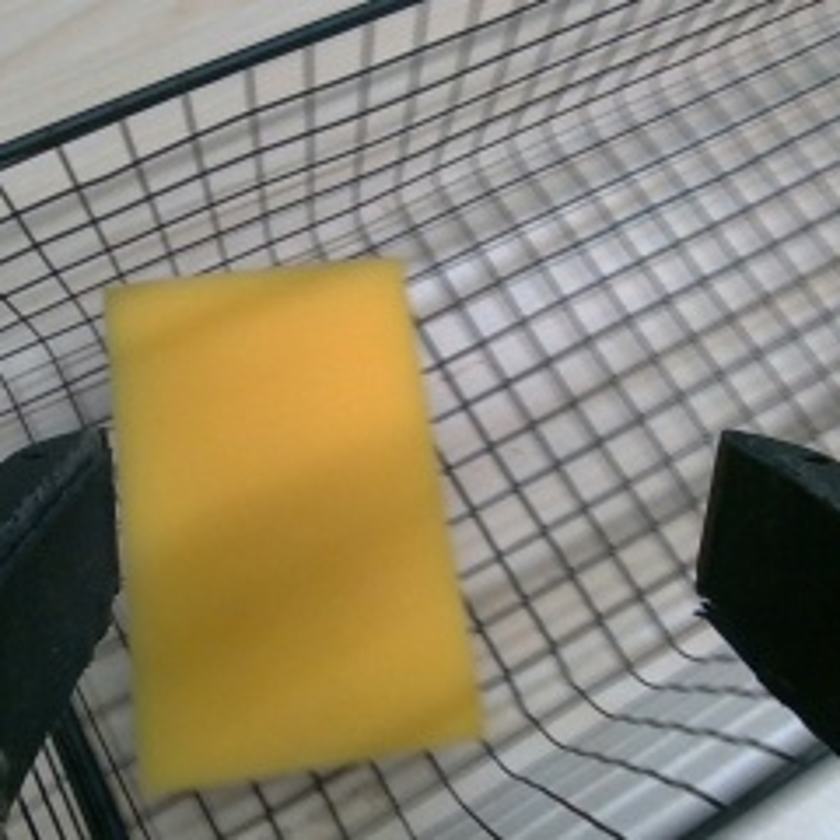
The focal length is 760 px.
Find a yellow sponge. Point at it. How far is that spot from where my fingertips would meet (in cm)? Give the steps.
Where the fingertips would meet: at (408, 470), depth ~ 11.4 cm
Yellow sponge: at (295, 600), depth ~ 15.3 cm
Ahead = object depth - fingertip depth = 15.3 - 11.4 = 3.9 cm
Right of the fingertips ~ -1.9 cm
Down from the fingertips ~ 2.9 cm
Straight-line distance = sqrt(ahead**2 + right**2 + down**2) = sqrt(3.9**2 + (-1.9)**2 + 2.9**2) = 5.2 cm
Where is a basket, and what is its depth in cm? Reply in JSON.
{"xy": [726, 204], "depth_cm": 22.4}
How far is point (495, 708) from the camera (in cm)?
18.4
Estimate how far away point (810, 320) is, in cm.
21.5
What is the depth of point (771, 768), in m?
0.18
